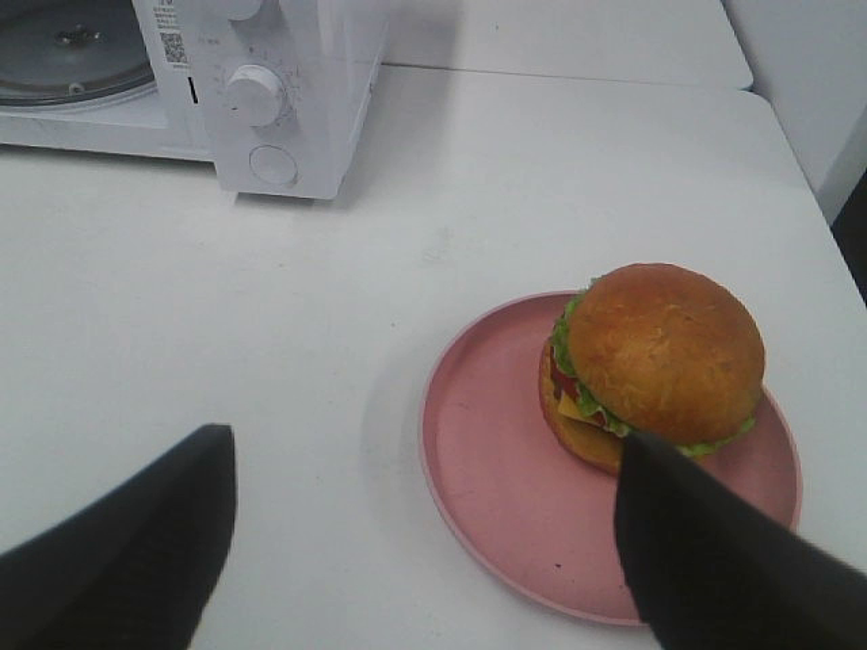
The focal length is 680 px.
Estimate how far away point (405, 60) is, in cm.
70.9
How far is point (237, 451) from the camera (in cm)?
39.5
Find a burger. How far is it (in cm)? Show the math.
Location: (654, 351)
Edge pixels: (540, 386), (760, 341)
Size in the image = √((760 - 540)² + (386 - 341)²) = 225 px
Actual size ≈ 11.9 cm
Distance = focal length × actual size / size in the image = 680 × 11.9 / 225 = 36.0 cm
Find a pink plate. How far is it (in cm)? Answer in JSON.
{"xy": [524, 507], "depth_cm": 36.9}
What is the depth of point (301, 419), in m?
0.410
